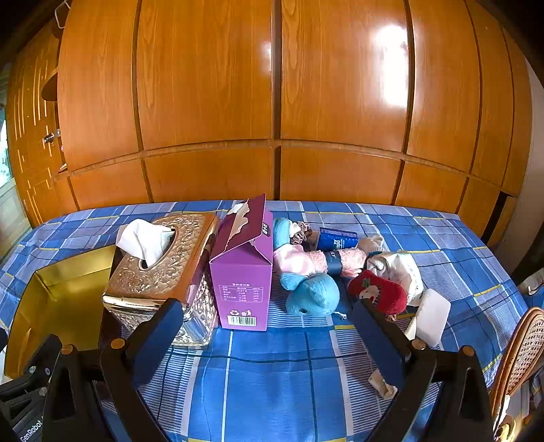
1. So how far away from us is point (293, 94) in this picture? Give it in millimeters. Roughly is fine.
421 mm
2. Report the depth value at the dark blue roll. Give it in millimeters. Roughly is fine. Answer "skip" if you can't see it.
349 mm
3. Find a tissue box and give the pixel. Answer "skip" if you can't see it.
(163, 265)
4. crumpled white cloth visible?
yes
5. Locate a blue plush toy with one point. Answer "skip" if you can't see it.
(313, 292)
